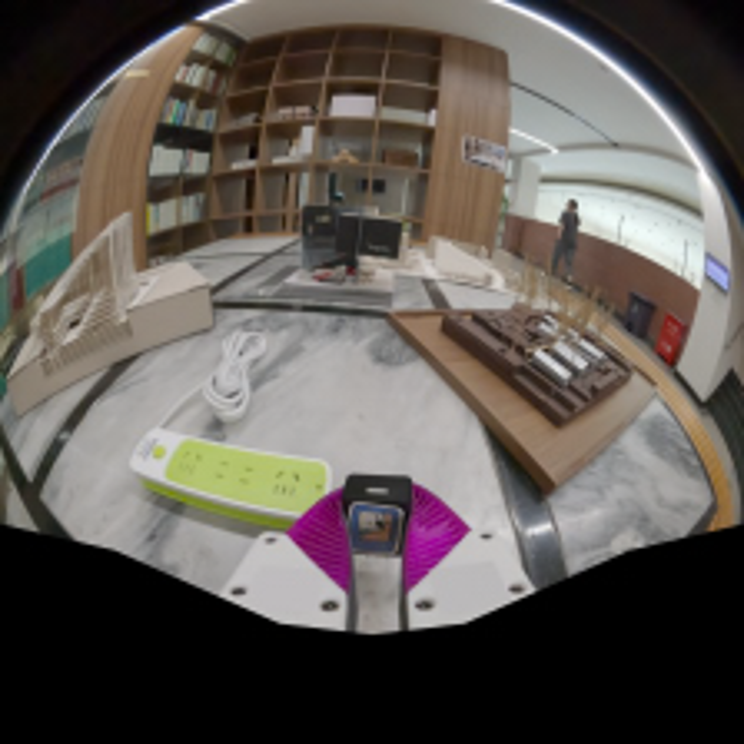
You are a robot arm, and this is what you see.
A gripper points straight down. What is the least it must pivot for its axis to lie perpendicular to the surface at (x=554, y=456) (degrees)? 0 deg
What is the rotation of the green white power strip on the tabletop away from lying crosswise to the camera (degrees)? 2 deg
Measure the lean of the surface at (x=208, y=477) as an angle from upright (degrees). 90 deg
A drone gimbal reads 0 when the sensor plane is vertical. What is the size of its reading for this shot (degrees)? 33 deg
